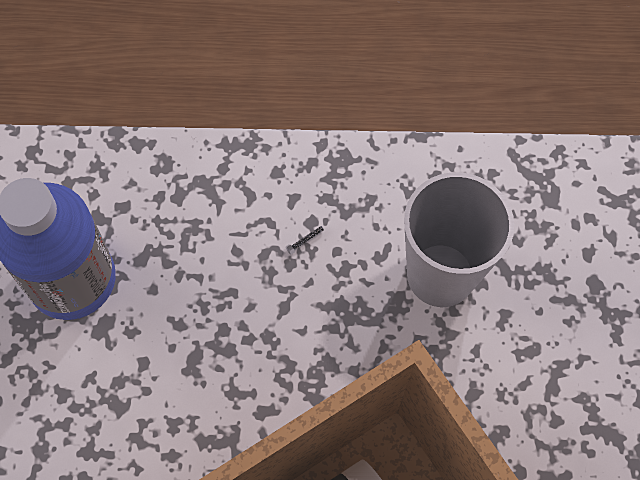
depth of the bottle at (54, 249)
Round it. Answer in a sentence.
Answer:
The camera is 0.60 metres from the bottle at (54, 249).
What's the distance to the cup at (454, 236) from the camera position? Round it. Answer in a sentence.
Answer:
I'd estimate 0.69 metres.
So how far away from us is the bolt at (303, 240) in this picture? Round it. Answer in a sentence.
Answer:
The depth is 0.70 metres.
Could you check which is nearer to the camera, the point at (589, 58) or the point at (420, 297)? Answer in a sentence.
Answer:
The point at (420, 297) sits closer.
distance from camera to the point at (86, 286)? Round it. Tell me briefly.
Answer:
Approximately 0.65 metres.
Distance of the point at (30, 54) from camera < 4 metres? Yes or no?
Answer:
yes
need distance the point at (190, 62) to the bottle at (54, 249)
Round it. Tell me briefly.
Answer:
Estimated: 1.20 metres.
